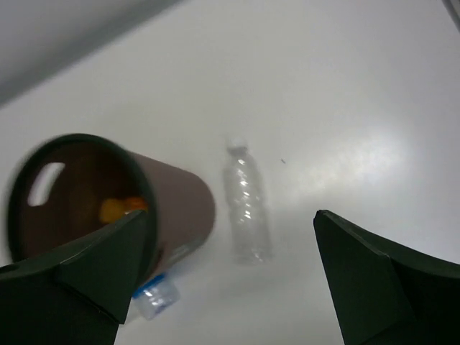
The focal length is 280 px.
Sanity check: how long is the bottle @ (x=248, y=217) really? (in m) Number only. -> 0.223
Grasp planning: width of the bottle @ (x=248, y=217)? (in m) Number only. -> 0.066
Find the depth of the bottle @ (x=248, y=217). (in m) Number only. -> 0.500
